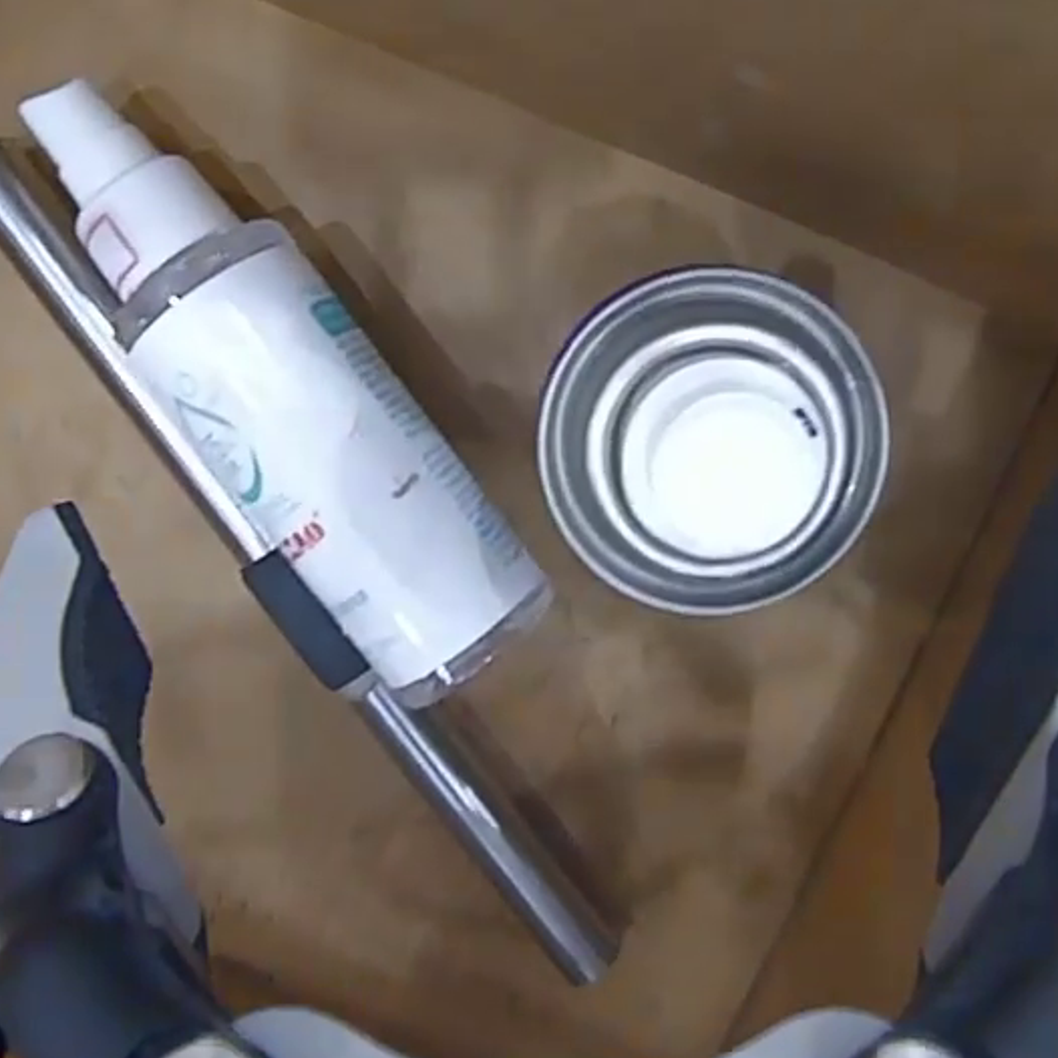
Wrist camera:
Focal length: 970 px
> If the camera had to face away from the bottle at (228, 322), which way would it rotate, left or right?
right
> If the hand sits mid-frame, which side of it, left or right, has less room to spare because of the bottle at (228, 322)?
left
